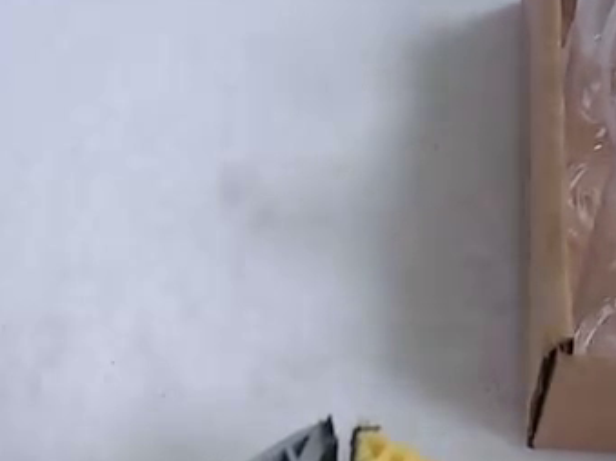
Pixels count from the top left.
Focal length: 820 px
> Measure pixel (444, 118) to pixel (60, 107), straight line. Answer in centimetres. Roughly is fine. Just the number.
10
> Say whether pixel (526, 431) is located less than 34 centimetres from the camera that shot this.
Yes
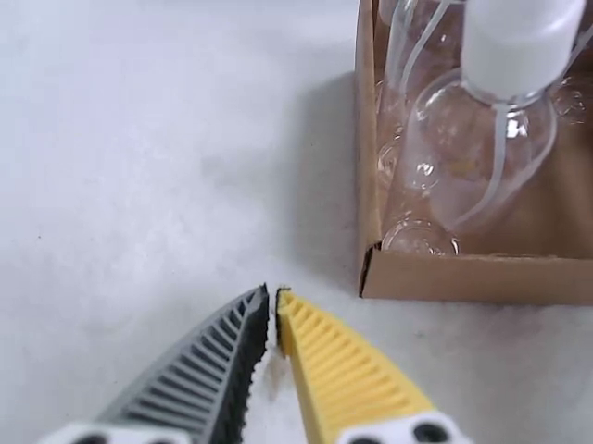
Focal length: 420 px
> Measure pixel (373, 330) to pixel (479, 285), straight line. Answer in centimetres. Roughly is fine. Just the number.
4
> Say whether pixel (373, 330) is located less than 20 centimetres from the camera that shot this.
Yes
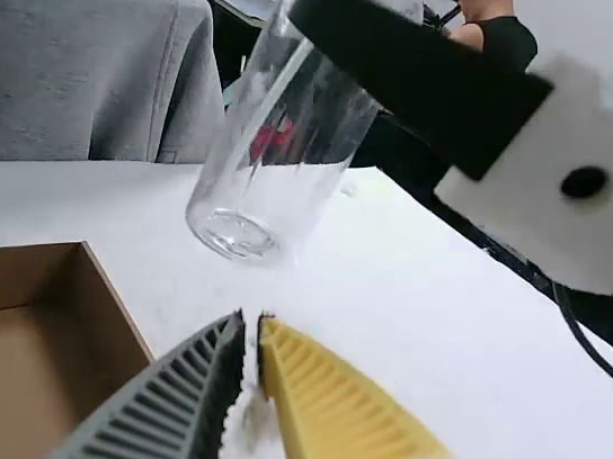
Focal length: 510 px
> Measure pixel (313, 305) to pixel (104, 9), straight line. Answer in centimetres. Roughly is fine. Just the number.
31
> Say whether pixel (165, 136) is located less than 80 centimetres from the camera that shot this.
Yes
